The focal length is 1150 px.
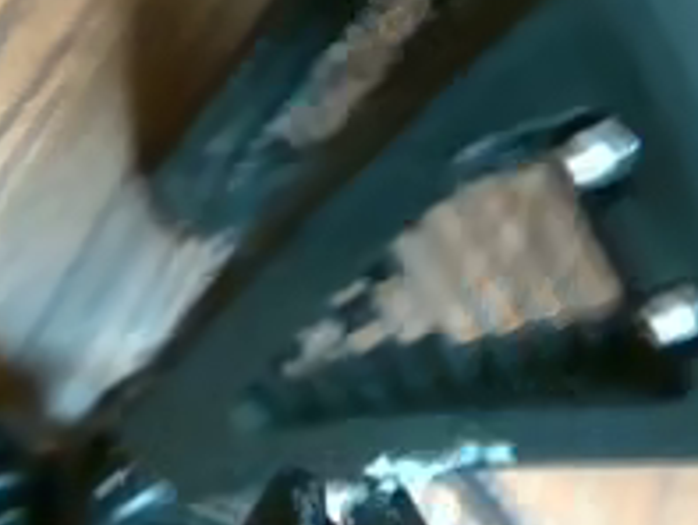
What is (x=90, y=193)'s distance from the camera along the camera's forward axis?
0.624 ft

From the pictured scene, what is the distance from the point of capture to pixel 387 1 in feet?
0.624

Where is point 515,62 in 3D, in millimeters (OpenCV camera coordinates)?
(16, -19, 110)

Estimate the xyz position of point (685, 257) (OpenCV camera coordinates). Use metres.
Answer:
(0.035, -0.001, 0.121)

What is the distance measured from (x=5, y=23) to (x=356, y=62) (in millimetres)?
58

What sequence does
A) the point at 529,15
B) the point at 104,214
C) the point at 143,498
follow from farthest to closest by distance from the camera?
the point at 104,214
the point at 143,498
the point at 529,15

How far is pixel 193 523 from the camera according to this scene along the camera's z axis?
0.175 metres

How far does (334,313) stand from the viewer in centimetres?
13.4

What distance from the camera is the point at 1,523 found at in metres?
0.167

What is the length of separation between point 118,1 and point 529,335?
0.097 metres

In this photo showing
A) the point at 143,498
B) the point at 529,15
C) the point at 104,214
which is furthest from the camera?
the point at 104,214

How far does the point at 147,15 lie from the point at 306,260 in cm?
8.8

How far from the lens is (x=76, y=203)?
189 mm

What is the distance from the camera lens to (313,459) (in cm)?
14.1

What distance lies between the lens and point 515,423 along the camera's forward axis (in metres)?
0.134

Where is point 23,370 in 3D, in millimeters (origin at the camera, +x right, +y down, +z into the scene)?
(-51, 16, 182)

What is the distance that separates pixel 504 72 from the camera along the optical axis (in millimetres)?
110

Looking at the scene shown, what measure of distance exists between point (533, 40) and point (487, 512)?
0.183 metres

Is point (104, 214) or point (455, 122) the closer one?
point (455, 122)

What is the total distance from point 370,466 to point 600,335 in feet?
0.103

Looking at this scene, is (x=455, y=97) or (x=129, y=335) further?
(x=129, y=335)

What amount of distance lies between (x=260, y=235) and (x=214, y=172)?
2.68 inches
